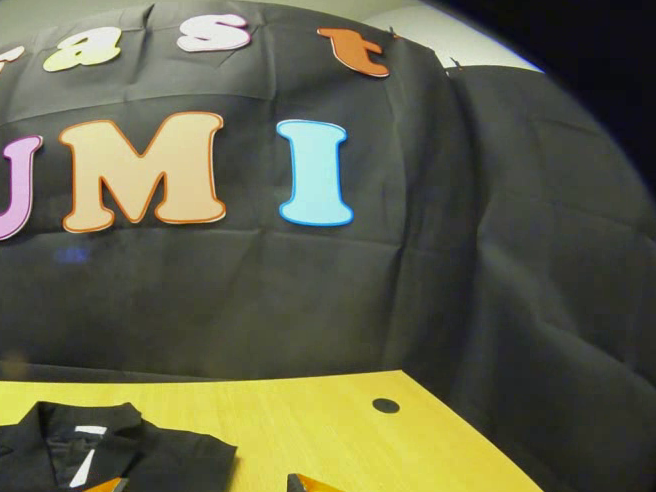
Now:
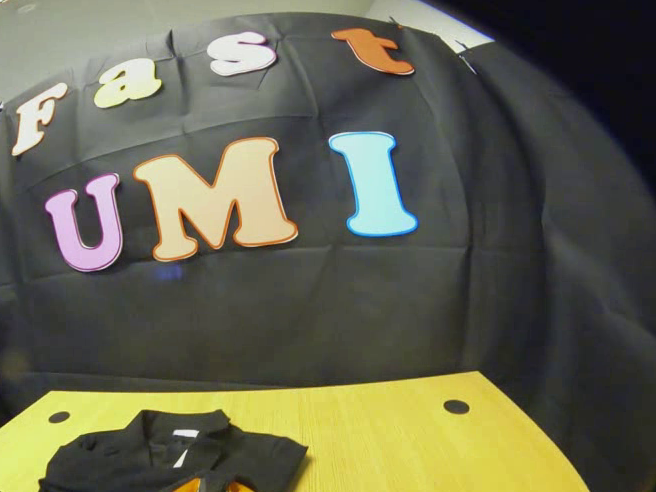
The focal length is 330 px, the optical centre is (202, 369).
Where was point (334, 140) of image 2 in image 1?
[283, 125]
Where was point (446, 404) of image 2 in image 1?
[375, 403]
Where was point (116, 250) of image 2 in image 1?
[22, 218]
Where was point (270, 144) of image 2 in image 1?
[214, 120]
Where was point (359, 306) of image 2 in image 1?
[281, 296]
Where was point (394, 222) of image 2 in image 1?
[329, 213]
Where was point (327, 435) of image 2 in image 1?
[252, 433]
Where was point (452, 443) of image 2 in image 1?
[389, 444]
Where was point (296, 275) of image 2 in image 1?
[218, 258]
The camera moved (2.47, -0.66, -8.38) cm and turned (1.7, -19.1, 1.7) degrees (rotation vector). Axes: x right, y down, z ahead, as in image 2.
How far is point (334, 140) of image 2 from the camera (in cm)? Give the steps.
Same point in image 1: (283, 125)
Lens distortion: too large to triangulate
Depth by eye ≈ 54.2 cm
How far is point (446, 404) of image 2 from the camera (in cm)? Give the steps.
Same point in image 1: (375, 403)
Lens distortion: too large to triangulate
Depth by eye ≈ 52.4 cm
